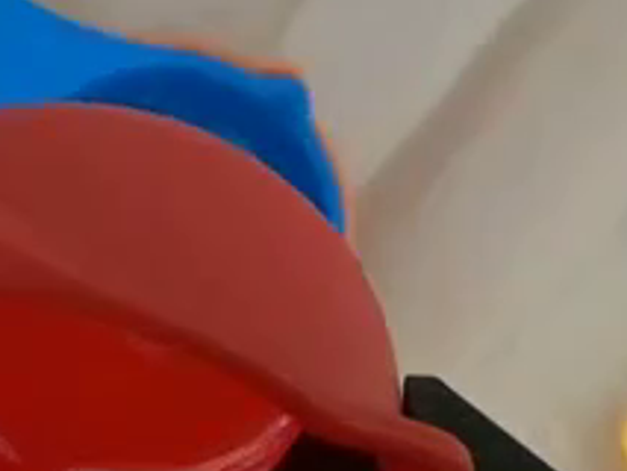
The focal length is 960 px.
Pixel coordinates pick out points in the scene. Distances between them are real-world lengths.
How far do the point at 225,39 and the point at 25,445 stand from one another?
17.0 cm

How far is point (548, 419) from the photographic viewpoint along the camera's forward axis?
282 mm

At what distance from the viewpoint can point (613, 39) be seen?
27.6 cm

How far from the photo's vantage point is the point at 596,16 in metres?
0.275

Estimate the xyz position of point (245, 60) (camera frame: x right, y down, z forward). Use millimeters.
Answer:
(-19, -49, 268)

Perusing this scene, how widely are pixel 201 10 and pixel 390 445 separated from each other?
0.203 m

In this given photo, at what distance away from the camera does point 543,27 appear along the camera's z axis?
0.274m

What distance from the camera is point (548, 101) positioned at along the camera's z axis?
0.276 meters

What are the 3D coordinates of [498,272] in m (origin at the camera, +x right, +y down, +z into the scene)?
(0.054, 0.011, 0.278)

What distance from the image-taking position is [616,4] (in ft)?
0.904

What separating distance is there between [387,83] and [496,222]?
1.99 inches

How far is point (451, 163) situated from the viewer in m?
0.275

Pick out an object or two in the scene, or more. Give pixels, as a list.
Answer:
- blue cup (145,104)

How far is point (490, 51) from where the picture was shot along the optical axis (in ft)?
0.897
